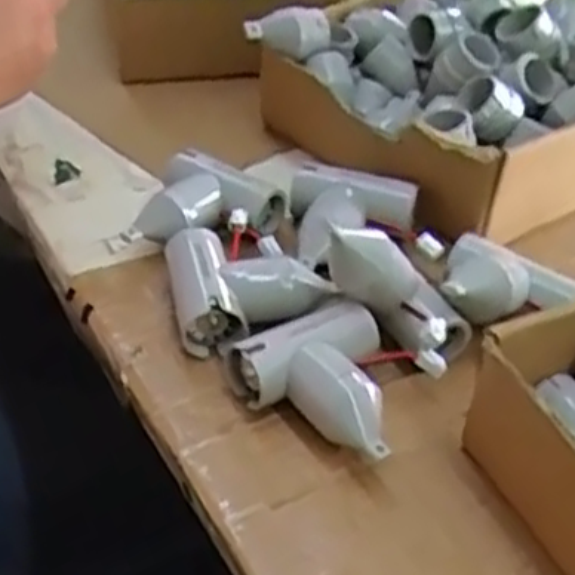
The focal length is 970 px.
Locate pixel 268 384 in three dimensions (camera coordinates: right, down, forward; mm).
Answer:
(-9, 48, 476)

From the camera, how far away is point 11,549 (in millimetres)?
672

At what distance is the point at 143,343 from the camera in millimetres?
514

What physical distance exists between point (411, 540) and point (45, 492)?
34.8cm

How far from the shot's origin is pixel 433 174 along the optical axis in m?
0.582

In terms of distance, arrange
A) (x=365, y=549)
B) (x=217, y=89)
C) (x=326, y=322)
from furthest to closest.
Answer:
1. (x=217, y=89)
2. (x=326, y=322)
3. (x=365, y=549)

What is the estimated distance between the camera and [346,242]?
48.0 centimetres

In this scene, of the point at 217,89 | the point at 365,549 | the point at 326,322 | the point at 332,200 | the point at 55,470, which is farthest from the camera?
the point at 217,89

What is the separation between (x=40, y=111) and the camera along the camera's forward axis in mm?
662

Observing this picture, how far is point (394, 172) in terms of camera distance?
601 millimetres

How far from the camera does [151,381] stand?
49.4 cm

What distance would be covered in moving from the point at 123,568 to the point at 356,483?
32.4 centimetres

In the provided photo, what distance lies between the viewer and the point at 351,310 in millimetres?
497

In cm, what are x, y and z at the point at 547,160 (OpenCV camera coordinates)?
(15.1, -7.3, 58.7)

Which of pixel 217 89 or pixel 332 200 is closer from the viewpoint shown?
pixel 332 200

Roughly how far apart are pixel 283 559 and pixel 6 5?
1.127 ft

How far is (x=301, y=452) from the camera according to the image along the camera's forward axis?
0.465 meters

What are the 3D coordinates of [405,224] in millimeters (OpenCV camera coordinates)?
(70, -37, 594)

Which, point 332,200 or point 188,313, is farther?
point 332,200

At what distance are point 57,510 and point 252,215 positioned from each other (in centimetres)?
27.5

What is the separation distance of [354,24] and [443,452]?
1.162 ft

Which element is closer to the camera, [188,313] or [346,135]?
[188,313]

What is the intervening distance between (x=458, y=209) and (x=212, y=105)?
25.6cm
